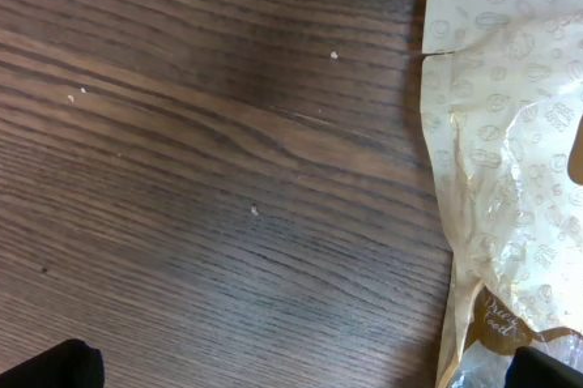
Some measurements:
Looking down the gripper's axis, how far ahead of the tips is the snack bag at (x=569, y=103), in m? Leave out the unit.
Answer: 0.043
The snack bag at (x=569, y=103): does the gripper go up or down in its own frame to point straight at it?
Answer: up
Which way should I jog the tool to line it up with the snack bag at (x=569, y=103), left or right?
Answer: right
